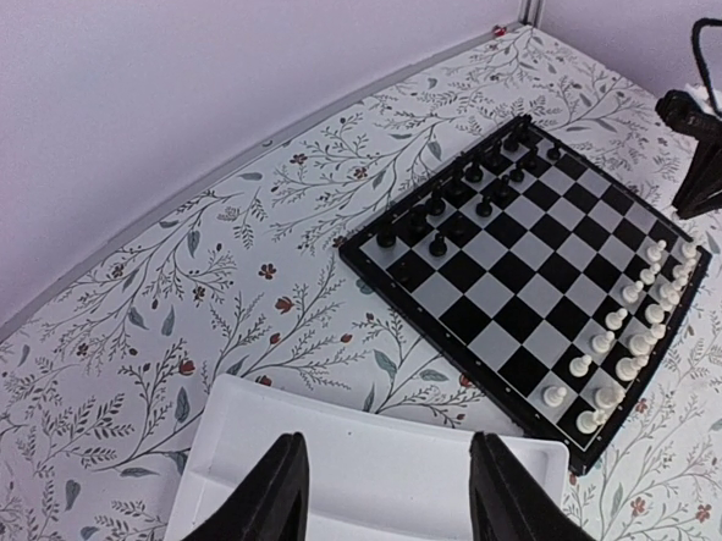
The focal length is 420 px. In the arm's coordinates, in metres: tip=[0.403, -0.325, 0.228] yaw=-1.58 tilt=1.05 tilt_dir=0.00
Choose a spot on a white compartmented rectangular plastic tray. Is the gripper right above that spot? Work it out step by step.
White compartmented rectangular plastic tray: at (389, 479)
Where the gripper would land: (391, 481)
Gap right in the picture ≈ -0.002 m
Gap up in the picture ≈ 0.002 m
Picture right, in the arm's axes = (cos(yaw), sin(yaw)) = (cos(-1.58), sin(-1.58)) = (-0.009, -1.000)
Picture up, in the arm's axes = (-sin(yaw), cos(yaw)) = (1.000, -0.009)
Move = gap right × picture right + gap up × picture up = -0.002 × (-0.009, -1.000) + 0.002 × (1.000, -0.009) = (0.002, 0.002) m
Target = tip + move = (0.403, -0.325) + (0.002, 0.002) = (0.405, -0.323) m
Length of the move = √(0.002² + 0.002²) = 0.003 m
Lined up (within 0.02 m)? 0.003 < 0.02, so yes
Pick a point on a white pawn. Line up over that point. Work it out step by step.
White pawn: at (615, 318)
Where the gripper would land: (391, 481)
Gap right in the picture ≈ 0.191 m
Gap up in the picture ≈ 0.117 m
Picture right, in the arm's axes = (cos(yaw), sin(yaw)) = (cos(-1.58), sin(-1.58)) = (-0.009, -1.000)
Picture up, in the arm's axes = (-sin(yaw), cos(yaw)) = (1.000, -0.009)
Move = gap right × picture right + gap up × picture up = 0.191 × (-0.009, -1.000) + 0.117 × (1.000, -0.009) = (0.115, -0.192) m
Target = tip + move = (0.403, -0.325) + (0.115, -0.192) = (0.518, -0.517) m
Length of the move = √(0.115² + (-0.192)²) = 0.224 m
Lined up already (within 0.02 m)? 0.224 ≥ 0.02, so no
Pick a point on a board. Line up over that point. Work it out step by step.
Board: at (530, 275)
Where the gripper would land: (391, 481)
Gap right in the picture ≈ 0.121 m
Gap up in the picture ≈ 0.165 m
Picture right, in the arm's axes = (cos(yaw), sin(yaw)) = (cos(-1.58), sin(-1.58)) = (-0.009, -1.000)
Picture up, in the arm's axes = (-sin(yaw), cos(yaw)) = (1.000, -0.009)
Move = gap right × picture right + gap up × picture up = 0.121 × (-0.009, -1.000) + 0.165 × (1.000, -0.009) = (0.164, -0.122) m
Target = tip + move = (0.403, -0.325) + (0.164, -0.122) = (0.567, -0.447) m
Length of the move = √(0.164² + (-0.122)²) = 0.204 m
Lined up already (within 0.02 m)? 0.204 ≥ 0.02, so no
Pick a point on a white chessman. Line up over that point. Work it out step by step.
White chessman: at (655, 250)
Where the gripper would land: (391, 481)
Gap right in the picture ≈ 0.261 m
Gap up in the picture ≈ 0.185 m
Picture right, in the arm's axes = (cos(yaw), sin(yaw)) = (cos(-1.58), sin(-1.58)) = (-0.009, -1.000)
Picture up, in the arm's axes = (-sin(yaw), cos(yaw)) = (1.000, -0.009)
Move = gap right × picture right + gap up × picture up = 0.261 × (-0.009, -1.000) + 0.185 × (1.000, -0.009) = (0.183, -0.263) m
Target = tip + move = (0.403, -0.325) + (0.183, -0.263) = (0.586, -0.588) m
Length of the move = √(0.183² + (-0.263)²) = 0.320 m
Lined up already (within 0.02 m)? 0.320 ≥ 0.02, so no
